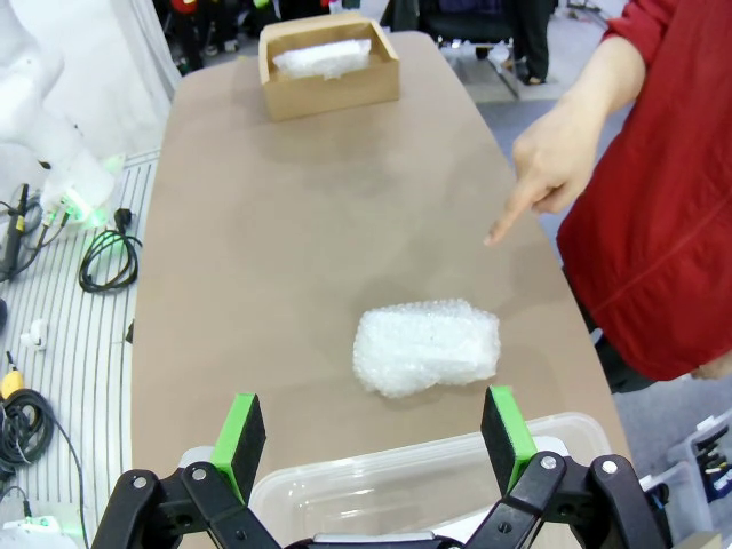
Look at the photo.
The depth of the spot at pixel (519, 245) is 0.551 m.
From where the picture was taken, the spot at pixel (319, 426) is about 0.447 m away.
Checking the spot at pixel (527, 252) against the spot at pixel (120, 370), the one with less depth is the spot at pixel (527, 252).
The spot at pixel (542, 334) is at a depth of 0.484 m.
The actual distance between the spot at pixel (182, 319) and the spot at pixel (527, 252) is close to 0.479 m.
